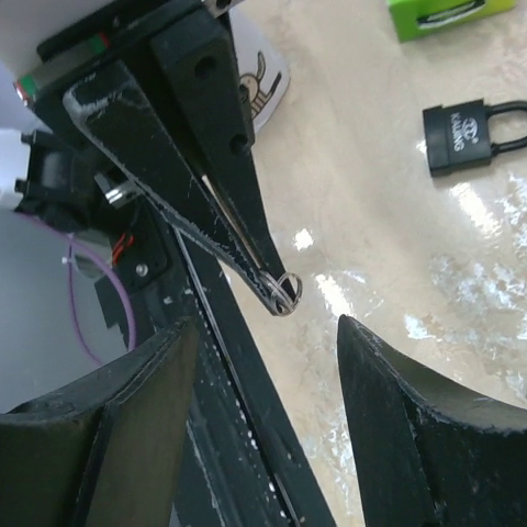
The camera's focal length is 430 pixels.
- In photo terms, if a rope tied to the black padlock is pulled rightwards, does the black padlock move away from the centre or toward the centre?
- Away from the centre
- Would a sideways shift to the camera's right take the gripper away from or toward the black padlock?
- Toward
